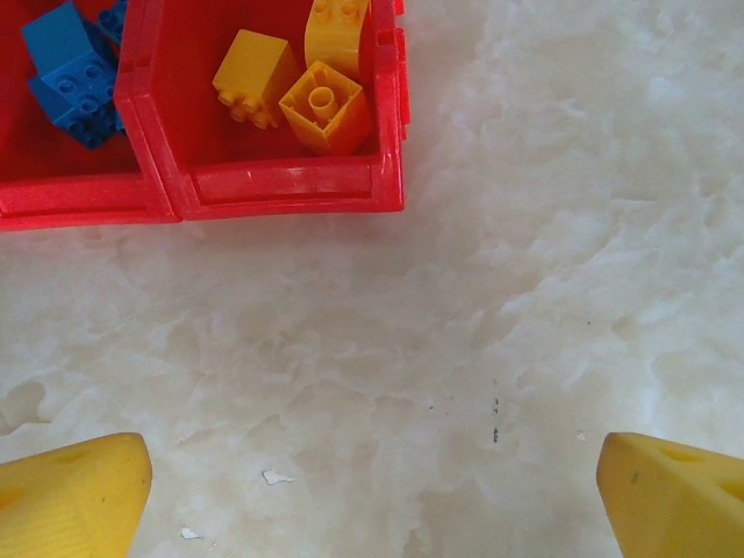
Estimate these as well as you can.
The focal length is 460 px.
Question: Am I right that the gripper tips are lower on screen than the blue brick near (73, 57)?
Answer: Yep.

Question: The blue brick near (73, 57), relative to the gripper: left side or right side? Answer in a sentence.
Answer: The lateral correction needed for the blue brick near (73, 57) is to the left.

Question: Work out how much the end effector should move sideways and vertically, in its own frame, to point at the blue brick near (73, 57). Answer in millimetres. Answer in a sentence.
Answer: The sideways and vertical offset from the gripper's axis to the blue brick near (73, 57) is 154 millimetres left and 76 millimetres up.

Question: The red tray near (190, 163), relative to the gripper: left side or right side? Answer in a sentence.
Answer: The lateral correction needed for the red tray near (190, 163) is to the left.

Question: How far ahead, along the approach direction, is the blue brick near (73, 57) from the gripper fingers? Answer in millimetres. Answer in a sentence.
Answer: The gripper's remaining advance to be level with the blue brick near (73, 57) is 193 millimetres.

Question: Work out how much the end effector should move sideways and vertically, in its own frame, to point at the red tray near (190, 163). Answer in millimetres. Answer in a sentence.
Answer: In the tool frame, pointing the fingers straight at the red tray near (190, 163) calls for a shift of 93 millimetres left and 27 millimetres up.

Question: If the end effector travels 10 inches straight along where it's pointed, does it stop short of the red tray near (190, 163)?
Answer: nope

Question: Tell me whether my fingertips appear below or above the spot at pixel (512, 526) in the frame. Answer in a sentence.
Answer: The fingertips appear above the spot at pixel (512, 526) in the frame.

